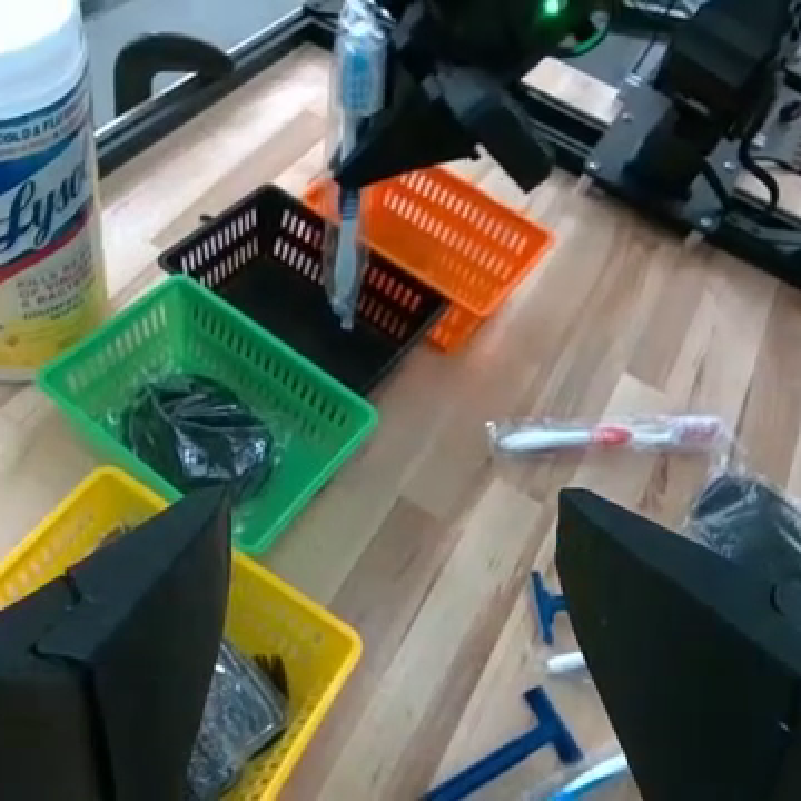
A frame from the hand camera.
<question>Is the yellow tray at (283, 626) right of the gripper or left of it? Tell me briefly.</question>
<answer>Left!</answer>
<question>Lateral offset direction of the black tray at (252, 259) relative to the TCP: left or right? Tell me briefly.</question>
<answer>Left, that's it.</answer>
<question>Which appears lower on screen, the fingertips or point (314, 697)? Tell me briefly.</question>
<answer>Point (314, 697) is lower in the photo.</answer>
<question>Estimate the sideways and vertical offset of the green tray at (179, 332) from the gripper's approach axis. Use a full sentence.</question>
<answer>It's 4.3 inches left and 2.3 inches down in the gripper's frame.</answer>
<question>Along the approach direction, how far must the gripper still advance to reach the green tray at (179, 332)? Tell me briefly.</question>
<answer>Still 14.0 inches.</answer>
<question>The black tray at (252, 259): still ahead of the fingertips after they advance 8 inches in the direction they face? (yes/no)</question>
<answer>Yes</answer>
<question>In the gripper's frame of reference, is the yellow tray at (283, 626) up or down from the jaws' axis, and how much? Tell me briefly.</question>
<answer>Move the gripper 6.5 inches down.</answer>
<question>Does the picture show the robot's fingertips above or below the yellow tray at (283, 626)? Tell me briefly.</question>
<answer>The robot's fingertips appear above the yellow tray at (283, 626) in the picture.</answer>
